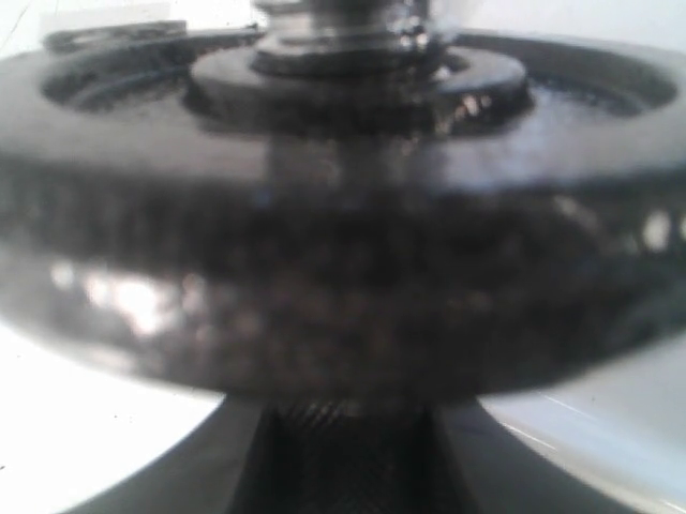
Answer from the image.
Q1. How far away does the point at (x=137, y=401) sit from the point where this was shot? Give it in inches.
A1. 8.9 in

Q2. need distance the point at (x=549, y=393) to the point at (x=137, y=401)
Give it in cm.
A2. 16.5 cm

